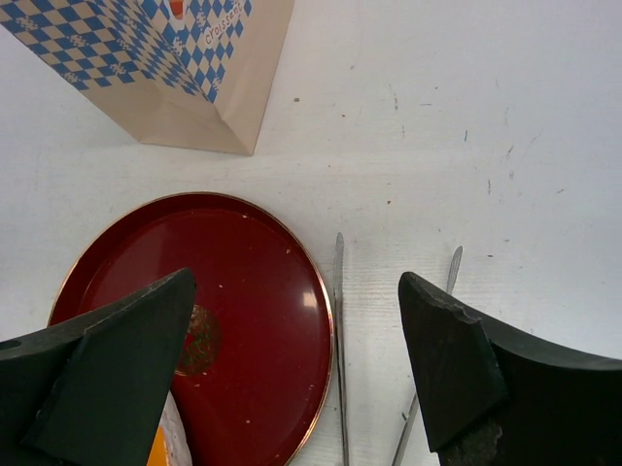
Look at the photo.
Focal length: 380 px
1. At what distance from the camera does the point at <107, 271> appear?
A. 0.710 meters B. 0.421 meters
B. 0.421 meters
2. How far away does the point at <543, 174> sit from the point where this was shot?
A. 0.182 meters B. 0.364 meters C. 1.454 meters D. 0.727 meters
B. 0.364 meters
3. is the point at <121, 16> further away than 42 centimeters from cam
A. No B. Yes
A. No
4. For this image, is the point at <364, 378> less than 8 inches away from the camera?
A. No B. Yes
A. No
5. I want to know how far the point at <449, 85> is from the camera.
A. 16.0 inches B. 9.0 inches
A. 16.0 inches
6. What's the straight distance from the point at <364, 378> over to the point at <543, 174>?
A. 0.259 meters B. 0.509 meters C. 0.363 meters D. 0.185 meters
A. 0.259 meters
